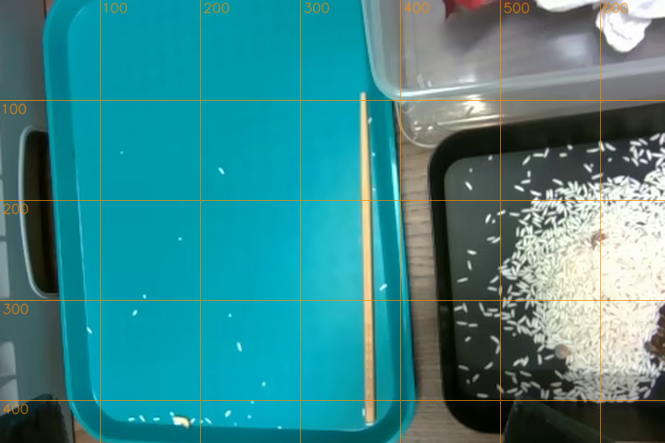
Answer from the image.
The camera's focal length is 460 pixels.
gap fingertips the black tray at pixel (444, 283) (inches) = 9.9
